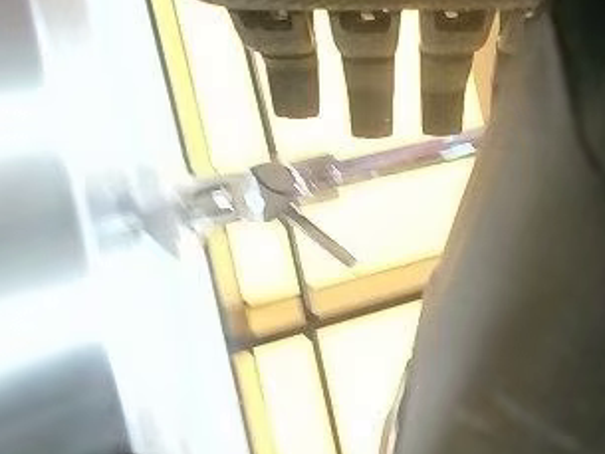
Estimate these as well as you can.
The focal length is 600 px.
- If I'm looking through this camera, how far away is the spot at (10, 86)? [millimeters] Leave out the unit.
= 376
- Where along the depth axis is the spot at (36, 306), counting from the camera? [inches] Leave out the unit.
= 15.2
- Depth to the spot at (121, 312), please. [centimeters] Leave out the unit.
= 37.9
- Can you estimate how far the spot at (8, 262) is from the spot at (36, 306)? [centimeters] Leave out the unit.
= 2.9
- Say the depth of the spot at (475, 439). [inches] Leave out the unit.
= 2.6
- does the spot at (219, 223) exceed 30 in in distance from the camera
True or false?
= false
